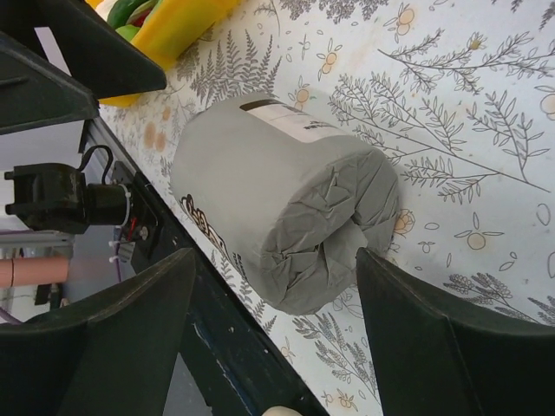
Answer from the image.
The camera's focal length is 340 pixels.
[request] In the approach direction, what's the distance between the fingertips and the yellow tray at (178, 23)?
[reply] 30.5 centimeters forward.
[request] How far off is the grey paper towel roll at (286, 191) from the hand's fingertips?
[reply] 2.9 centimeters, roughly.
[request] How far must the arm move sideways so the gripper is aligned with the yellow tray at (178, 23)?
[reply] From here, 10.7 centimeters left.
